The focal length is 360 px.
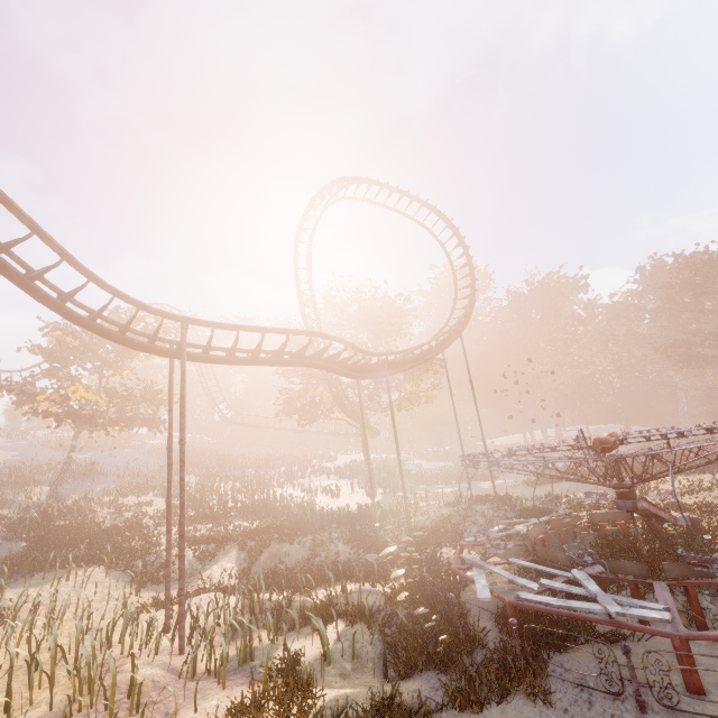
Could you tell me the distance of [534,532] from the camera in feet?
44.6

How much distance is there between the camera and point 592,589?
26.9 feet

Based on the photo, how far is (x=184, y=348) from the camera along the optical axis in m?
11.7

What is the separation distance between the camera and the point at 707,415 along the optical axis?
184 ft

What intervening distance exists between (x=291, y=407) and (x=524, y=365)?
164ft

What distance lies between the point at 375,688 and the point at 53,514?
28200 millimetres

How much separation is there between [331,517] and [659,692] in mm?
16320

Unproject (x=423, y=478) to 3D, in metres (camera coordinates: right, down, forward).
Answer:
(6.89, 12.76, 38.34)

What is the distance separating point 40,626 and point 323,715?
42.4ft

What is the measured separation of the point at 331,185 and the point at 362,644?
956 inches

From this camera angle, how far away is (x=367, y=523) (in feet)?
66.1

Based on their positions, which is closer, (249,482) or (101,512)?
(101,512)

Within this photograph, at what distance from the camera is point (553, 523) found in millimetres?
14422

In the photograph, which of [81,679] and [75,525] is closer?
[81,679]

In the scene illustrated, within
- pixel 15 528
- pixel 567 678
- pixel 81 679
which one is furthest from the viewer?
pixel 15 528

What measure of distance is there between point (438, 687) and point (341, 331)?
93.7 feet

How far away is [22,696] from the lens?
8.19m

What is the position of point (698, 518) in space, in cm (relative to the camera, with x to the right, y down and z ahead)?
(1301, 613, 1376)

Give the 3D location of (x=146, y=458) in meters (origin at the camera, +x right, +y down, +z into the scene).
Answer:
(-27.57, 12.88, 46.56)

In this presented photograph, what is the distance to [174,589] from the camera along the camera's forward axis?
15773 mm

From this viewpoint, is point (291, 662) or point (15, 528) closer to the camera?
point (291, 662)

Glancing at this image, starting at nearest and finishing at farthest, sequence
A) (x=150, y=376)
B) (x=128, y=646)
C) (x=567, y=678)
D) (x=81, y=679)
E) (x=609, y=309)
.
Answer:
(x=567, y=678) < (x=81, y=679) < (x=128, y=646) < (x=150, y=376) < (x=609, y=309)

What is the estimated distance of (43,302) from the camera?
10.1 metres
